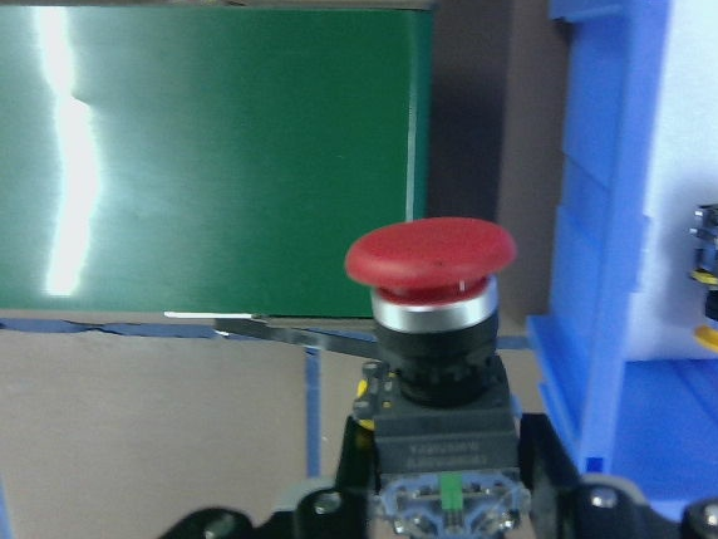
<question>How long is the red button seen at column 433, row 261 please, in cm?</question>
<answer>4.0 centimeters.</answer>
